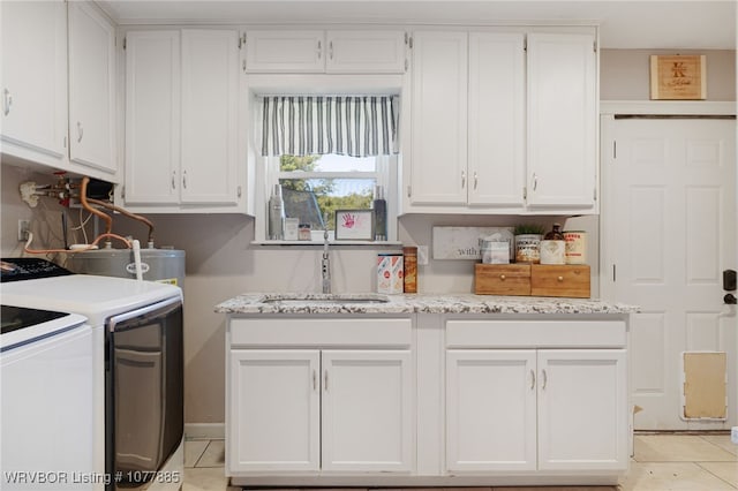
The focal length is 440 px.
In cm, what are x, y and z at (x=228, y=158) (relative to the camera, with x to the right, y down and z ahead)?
(-74, -46, 234)

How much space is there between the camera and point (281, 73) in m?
2.34

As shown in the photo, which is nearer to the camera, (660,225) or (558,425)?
(558,425)

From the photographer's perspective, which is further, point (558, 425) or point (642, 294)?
point (642, 294)

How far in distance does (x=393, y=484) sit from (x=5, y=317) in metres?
1.68

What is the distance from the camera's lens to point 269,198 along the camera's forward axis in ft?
8.96

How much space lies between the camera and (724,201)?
271 centimetres

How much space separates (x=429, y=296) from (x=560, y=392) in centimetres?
77

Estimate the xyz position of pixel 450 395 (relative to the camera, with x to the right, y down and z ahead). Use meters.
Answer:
(0.37, 0.68, 2.02)

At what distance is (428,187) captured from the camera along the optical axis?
2.35m

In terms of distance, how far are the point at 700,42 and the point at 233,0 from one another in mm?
2660

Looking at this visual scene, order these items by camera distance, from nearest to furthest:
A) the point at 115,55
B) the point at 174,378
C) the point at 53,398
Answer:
the point at 53,398 → the point at 174,378 → the point at 115,55

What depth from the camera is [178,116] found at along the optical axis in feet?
7.62

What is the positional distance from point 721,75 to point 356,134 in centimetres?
226

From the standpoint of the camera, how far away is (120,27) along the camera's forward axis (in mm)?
2330

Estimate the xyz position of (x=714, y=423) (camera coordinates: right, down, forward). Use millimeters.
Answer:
(2112, 1090, 2721)

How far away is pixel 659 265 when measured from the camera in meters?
2.72

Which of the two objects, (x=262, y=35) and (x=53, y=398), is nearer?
(x=53, y=398)

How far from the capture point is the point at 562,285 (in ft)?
7.68

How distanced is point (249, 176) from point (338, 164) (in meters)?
0.59

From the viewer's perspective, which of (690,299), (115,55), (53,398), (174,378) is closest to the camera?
(53,398)

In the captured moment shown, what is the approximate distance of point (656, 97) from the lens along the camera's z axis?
106 inches

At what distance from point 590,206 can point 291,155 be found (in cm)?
170
